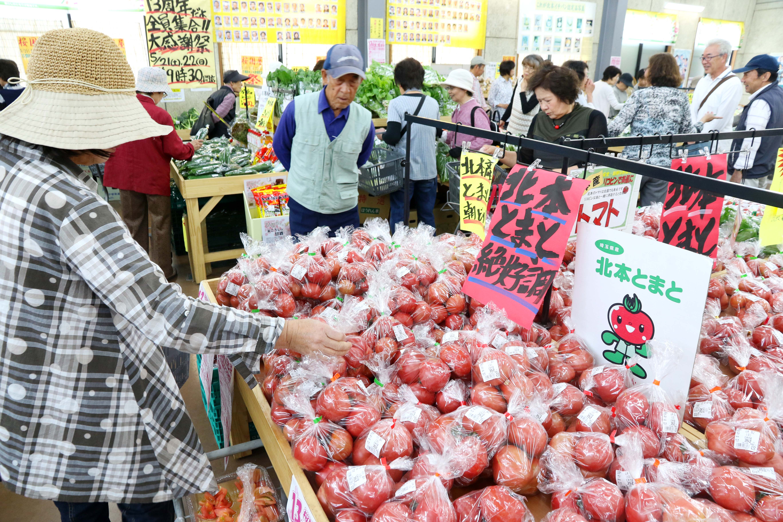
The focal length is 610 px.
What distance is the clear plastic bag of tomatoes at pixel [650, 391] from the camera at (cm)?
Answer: 133.9 cm
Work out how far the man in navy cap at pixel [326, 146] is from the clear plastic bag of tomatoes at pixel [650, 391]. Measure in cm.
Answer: 177.8 cm
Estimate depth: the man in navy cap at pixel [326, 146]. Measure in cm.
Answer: 268.0 cm
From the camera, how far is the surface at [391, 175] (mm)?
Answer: 3663 mm
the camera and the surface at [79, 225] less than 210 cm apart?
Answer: Yes
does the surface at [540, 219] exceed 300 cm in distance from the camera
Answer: No
